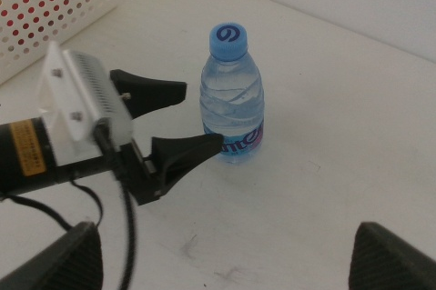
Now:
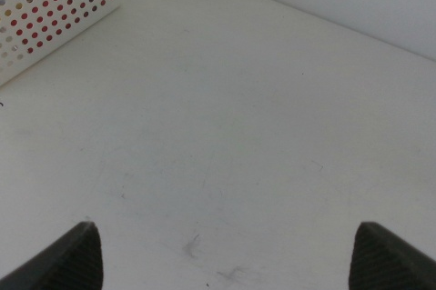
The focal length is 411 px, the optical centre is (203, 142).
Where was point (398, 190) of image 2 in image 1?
[395, 190]
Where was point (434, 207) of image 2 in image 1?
[432, 207]
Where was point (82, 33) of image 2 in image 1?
[78, 34]
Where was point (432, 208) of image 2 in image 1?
[430, 208]
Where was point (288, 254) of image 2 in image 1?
[285, 254]
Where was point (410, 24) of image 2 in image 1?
[408, 24]
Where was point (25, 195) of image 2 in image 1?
hidden
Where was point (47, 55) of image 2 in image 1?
[44, 56]
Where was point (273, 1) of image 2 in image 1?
[270, 2]
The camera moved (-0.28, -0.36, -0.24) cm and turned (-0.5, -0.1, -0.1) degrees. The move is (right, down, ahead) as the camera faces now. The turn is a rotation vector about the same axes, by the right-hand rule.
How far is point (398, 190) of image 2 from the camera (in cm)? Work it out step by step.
Match in image 1: (395, 190)
Lens distortion: small
With the camera's turn undone = (395, 190) rotated by (0.5, 0.1, 0.1) degrees = (396, 187)
Parallax in y = 187 - 190 = -3 px, too small to triangulate
Depth ≈ 45.2 cm
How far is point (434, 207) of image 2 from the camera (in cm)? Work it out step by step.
Match in image 1: (432, 207)
Lens distortion: small
With the camera's turn undone = (432, 207) rotated by (0.5, 0.1, 0.1) degrees = (433, 204)
Parallax in y = 204 - 207 = -3 px, too small to triangulate
Depth ≈ 43.7 cm
